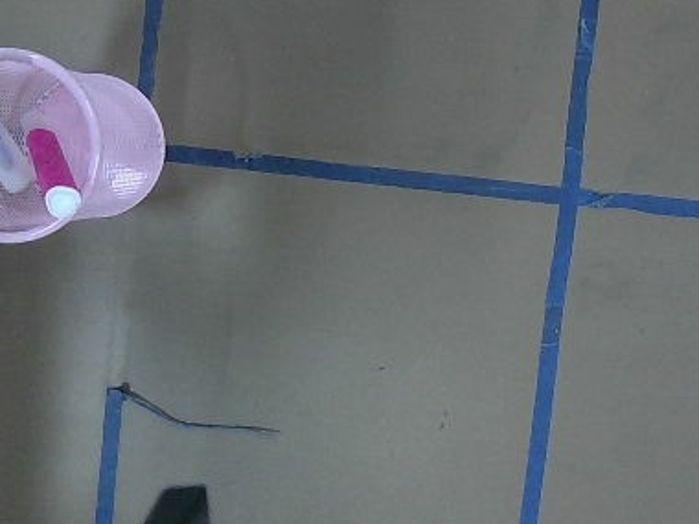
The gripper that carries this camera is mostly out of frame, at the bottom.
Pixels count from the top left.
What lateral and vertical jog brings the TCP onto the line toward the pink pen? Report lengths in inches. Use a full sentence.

The gripper is lined up with the pink pen once it moves 6.6 inches to the left and 1.5 inches up.

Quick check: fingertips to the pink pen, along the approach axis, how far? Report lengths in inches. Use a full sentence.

The gripper's remaining advance to be level with the pink pen is 9.1 inches.

